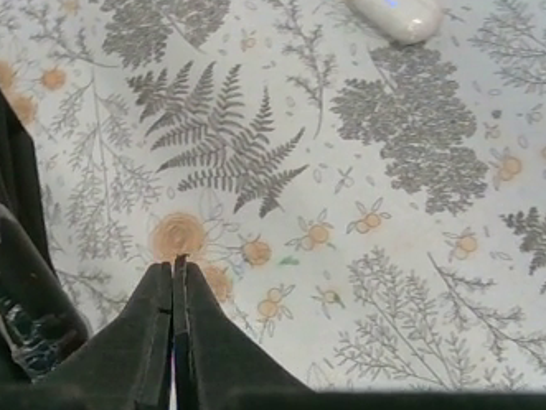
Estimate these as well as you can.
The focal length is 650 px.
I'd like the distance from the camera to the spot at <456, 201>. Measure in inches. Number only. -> 17.5
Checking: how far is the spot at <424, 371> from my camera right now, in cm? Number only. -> 42.1
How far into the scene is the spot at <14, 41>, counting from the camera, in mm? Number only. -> 520
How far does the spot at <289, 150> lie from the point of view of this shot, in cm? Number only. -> 46.7
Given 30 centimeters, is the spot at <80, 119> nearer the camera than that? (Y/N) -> N.
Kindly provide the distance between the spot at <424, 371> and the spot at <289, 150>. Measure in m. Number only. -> 0.170
